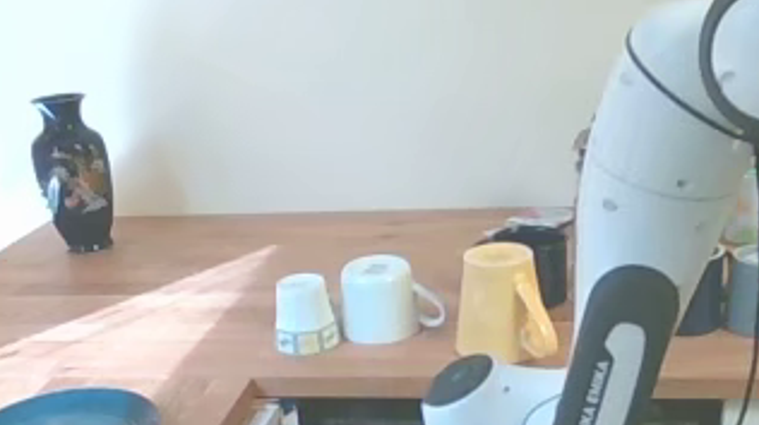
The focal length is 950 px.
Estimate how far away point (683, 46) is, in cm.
58.8
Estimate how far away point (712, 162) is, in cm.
61.5
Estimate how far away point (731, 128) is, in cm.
60.5
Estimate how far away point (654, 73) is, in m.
0.600
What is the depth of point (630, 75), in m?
0.615
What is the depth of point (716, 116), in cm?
59.8
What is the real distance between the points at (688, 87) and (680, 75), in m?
0.009
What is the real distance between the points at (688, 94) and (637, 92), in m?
0.033
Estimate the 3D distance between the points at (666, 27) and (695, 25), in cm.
1.7
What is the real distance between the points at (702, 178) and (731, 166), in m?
0.022
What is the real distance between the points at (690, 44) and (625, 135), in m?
0.069
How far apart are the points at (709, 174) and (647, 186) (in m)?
0.040
